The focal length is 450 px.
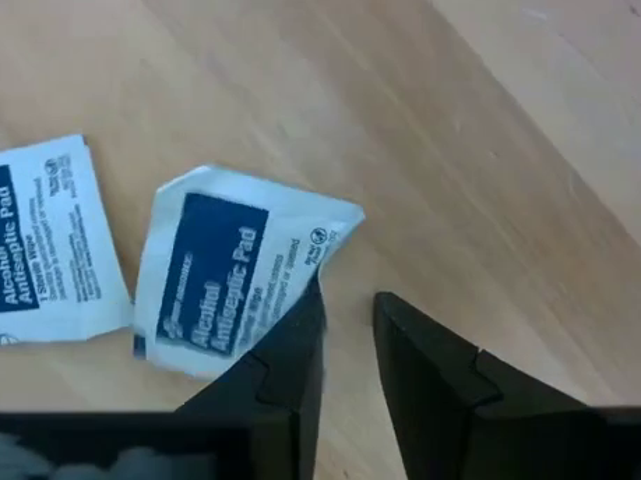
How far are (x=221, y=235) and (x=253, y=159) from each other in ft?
0.060

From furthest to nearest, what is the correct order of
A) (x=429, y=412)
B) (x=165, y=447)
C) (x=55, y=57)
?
(x=55, y=57), (x=429, y=412), (x=165, y=447)

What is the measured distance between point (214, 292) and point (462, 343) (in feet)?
0.186

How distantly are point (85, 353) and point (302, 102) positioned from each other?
8.5cm

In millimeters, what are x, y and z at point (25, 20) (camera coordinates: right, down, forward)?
(-64, -48, 98)

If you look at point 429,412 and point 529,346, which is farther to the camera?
point 529,346

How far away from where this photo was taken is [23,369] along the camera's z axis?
122mm

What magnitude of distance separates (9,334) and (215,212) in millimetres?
68

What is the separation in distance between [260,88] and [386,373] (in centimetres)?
6.9

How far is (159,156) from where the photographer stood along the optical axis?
0.102 meters

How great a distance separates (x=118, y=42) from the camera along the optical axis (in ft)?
0.318

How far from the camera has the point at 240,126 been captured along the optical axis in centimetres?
9.8

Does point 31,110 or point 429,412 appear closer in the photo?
point 429,412

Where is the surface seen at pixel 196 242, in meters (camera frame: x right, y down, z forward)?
(-0.028, 0.000, 0.104)

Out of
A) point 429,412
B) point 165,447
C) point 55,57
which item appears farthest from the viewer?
point 55,57

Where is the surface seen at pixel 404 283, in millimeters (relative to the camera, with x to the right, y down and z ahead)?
(19, 10, 102)

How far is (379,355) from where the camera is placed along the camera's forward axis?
10.9cm

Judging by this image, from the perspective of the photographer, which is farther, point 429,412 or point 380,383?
point 380,383

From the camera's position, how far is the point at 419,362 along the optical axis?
8.2 centimetres

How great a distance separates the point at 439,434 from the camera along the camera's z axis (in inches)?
2.95

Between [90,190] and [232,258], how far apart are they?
0.037 metres

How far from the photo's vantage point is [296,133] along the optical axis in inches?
3.82

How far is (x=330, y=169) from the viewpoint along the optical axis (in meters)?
0.098
